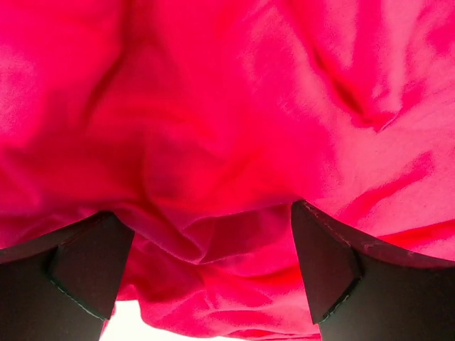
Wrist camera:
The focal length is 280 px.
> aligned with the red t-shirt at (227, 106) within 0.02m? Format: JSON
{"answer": false}
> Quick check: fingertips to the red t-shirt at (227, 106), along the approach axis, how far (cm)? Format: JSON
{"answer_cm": 2.2}
